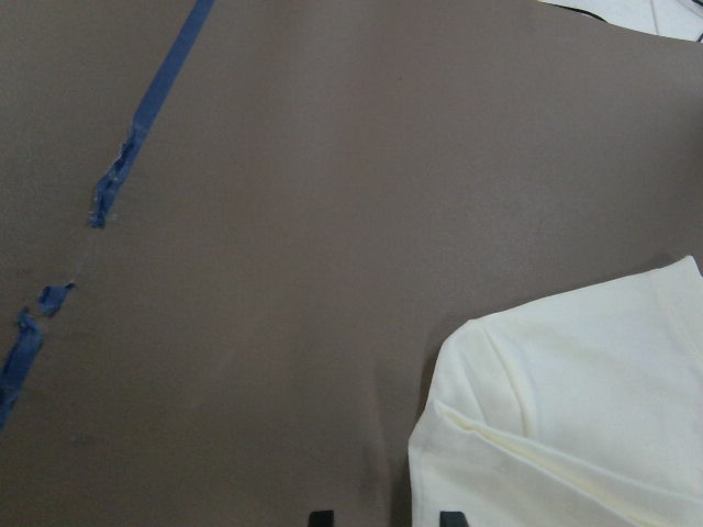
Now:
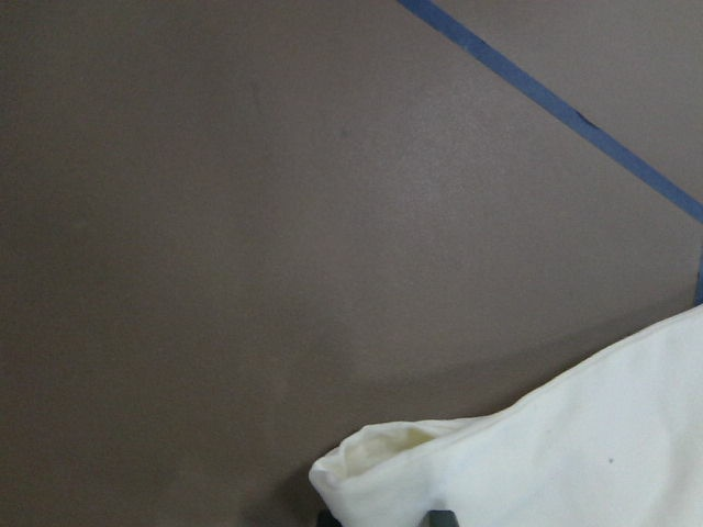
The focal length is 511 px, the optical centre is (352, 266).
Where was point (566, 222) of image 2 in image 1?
out of view
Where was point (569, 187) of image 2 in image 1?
out of view
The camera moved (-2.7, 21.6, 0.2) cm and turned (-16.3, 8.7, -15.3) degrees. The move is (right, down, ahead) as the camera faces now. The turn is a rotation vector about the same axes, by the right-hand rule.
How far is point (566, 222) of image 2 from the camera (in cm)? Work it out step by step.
In image 1: out of view, so can't triangulate
Estimated depth ≈ 22.2 cm
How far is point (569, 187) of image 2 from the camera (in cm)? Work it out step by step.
In image 1: out of view, so can't triangulate
Estimated depth ≈ 22.5 cm
